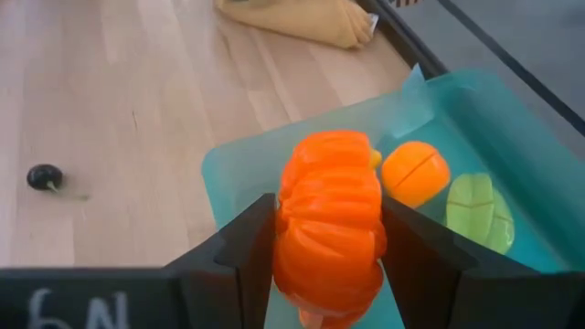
In the comparison between pixel (280, 312) and pixel (295, 77), the closer to the camera is pixel (280, 312).
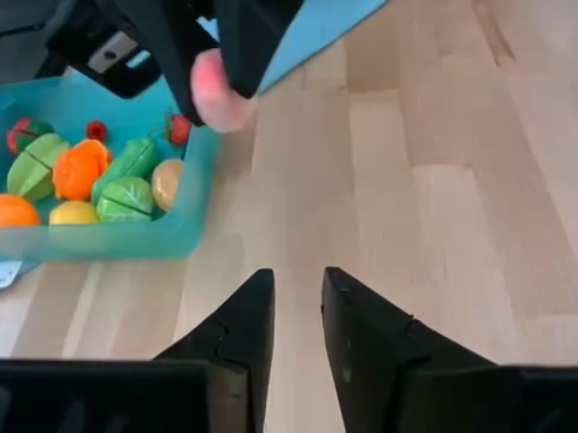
In the comparison between pixel (288, 359) and pixel (35, 19), the closer to the camera is pixel (288, 359).
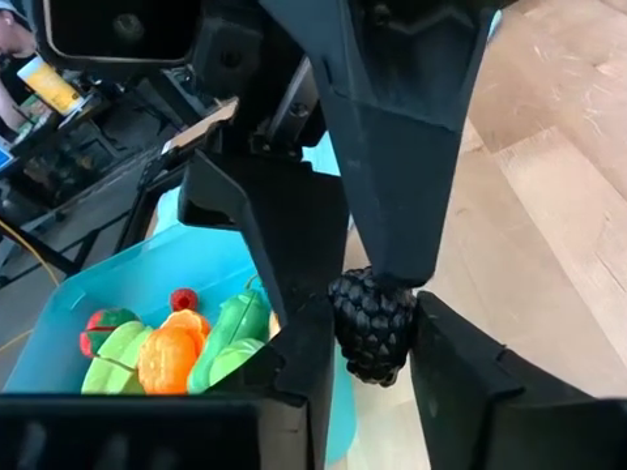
In the comparison between pixel (99, 146) and pixel (162, 286), the closer to the camera is pixel (162, 286).
